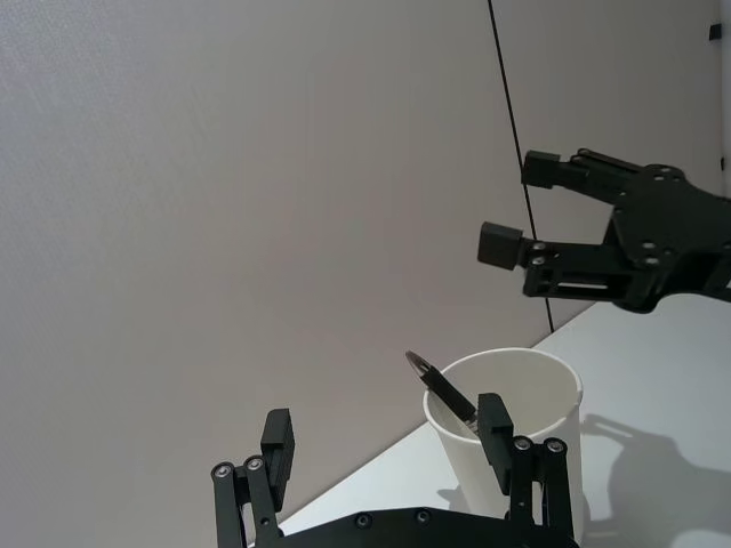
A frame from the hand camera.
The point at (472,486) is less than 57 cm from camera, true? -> Yep.
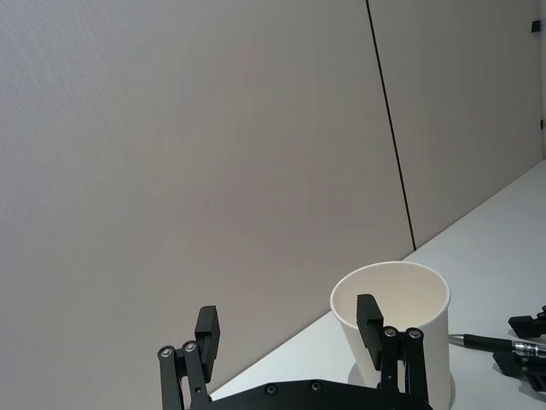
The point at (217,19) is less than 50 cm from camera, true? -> Yep.
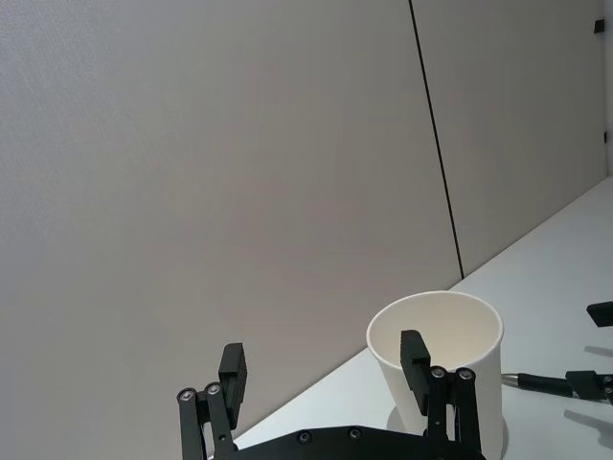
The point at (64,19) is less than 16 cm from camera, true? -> Nope.
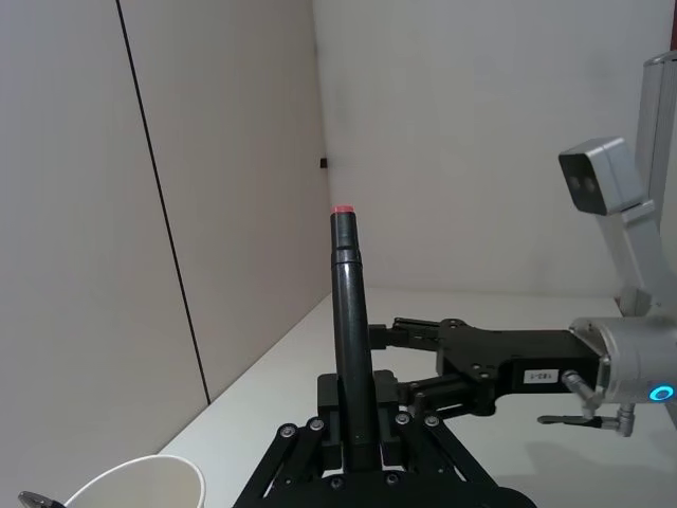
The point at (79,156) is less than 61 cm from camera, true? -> Yep.
